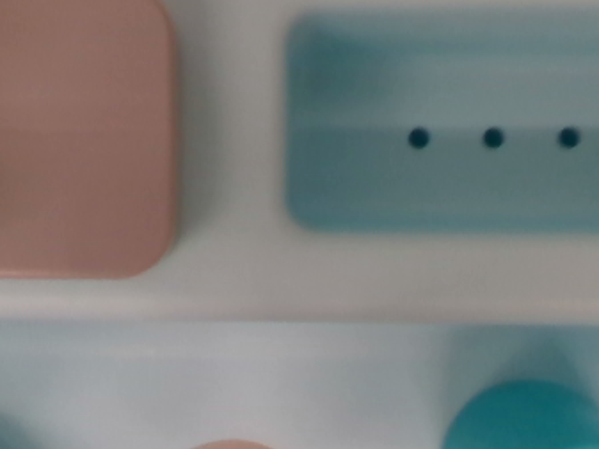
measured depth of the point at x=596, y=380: 0.258 m
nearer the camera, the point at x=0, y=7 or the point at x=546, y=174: The point at x=0, y=7
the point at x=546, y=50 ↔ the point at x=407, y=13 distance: 0.044 m
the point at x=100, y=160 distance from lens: 0.180 m
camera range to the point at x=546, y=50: 0.231 m
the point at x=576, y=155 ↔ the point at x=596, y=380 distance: 0.055 m
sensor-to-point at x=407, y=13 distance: 0.201 m
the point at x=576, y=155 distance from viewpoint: 0.240 m
